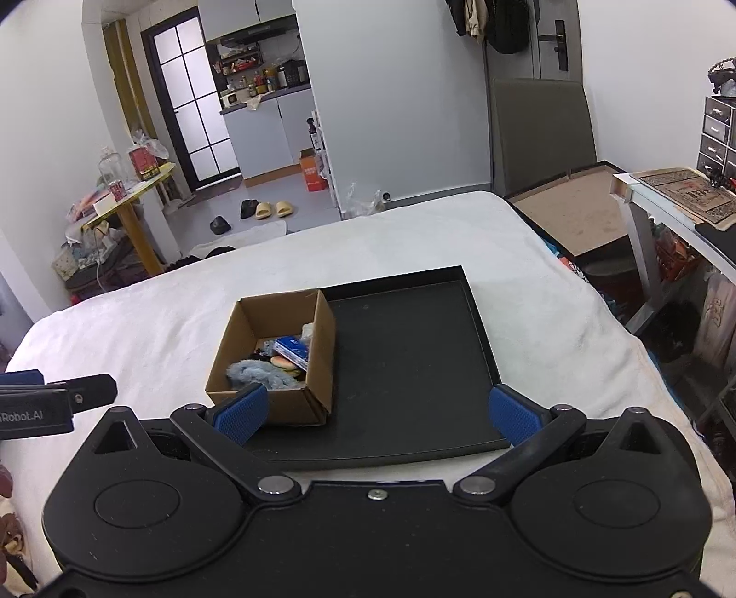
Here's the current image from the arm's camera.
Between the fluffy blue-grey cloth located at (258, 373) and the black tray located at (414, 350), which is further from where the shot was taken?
black tray
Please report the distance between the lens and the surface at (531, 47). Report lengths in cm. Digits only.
101.1
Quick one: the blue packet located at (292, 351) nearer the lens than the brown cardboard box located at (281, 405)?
no
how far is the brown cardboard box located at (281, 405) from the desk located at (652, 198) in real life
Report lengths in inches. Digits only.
24.0
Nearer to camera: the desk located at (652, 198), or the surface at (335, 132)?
desk located at (652, 198)
